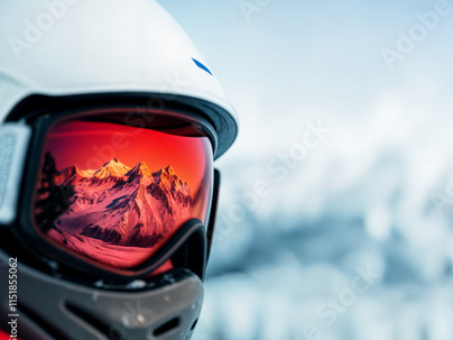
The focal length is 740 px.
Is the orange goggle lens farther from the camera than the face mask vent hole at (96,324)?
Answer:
Yes
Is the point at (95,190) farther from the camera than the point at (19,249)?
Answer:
Yes
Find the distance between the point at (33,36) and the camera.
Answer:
0.42 m or so.
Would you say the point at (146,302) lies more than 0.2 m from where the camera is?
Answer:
Yes
